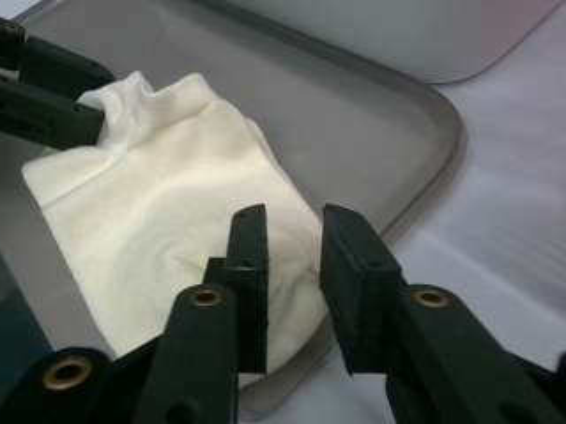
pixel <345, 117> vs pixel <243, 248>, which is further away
Pixel <345, 117>.
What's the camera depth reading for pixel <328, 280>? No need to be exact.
Around 9 centimeters.
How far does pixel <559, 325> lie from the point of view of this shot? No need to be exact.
Around 11 centimeters.
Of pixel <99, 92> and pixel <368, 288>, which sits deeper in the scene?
Pixel <99, 92>.
